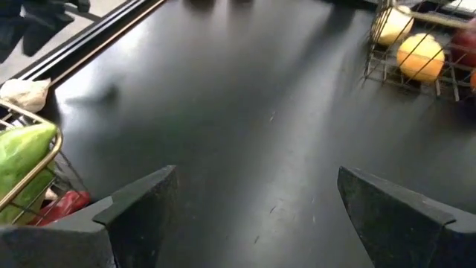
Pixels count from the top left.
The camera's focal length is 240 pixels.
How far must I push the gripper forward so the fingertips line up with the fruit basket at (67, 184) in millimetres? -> 143 millimetres
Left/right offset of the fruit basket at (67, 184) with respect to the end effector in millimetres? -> left by 210 millimetres
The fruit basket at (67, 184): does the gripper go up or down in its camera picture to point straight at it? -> down
